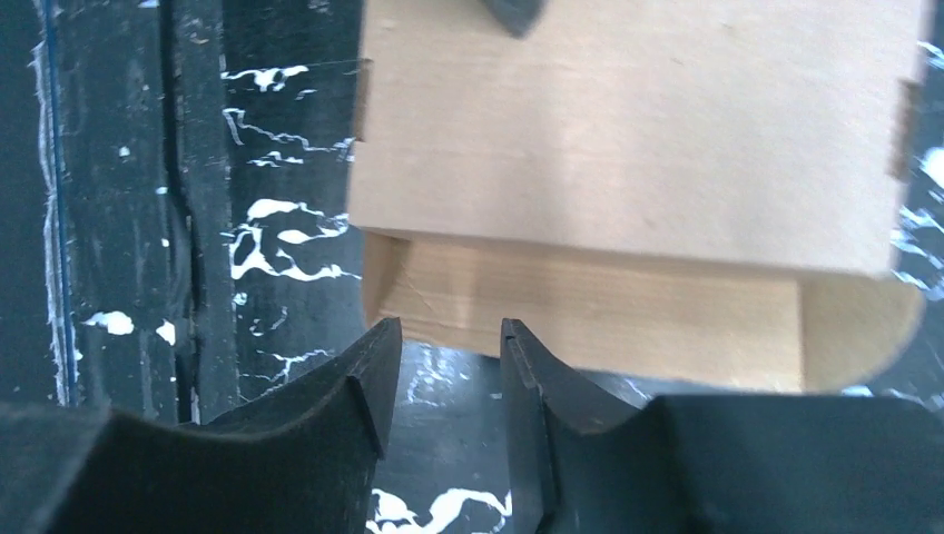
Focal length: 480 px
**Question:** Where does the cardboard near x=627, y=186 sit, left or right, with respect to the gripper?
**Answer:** right

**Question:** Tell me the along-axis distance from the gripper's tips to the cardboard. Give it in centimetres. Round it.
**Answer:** 4

